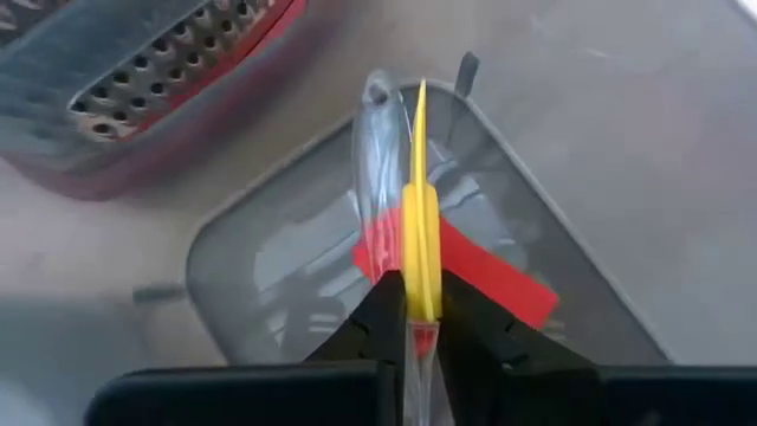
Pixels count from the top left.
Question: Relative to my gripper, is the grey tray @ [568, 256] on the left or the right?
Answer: right

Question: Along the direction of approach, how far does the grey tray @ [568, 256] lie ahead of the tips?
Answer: 15 millimetres

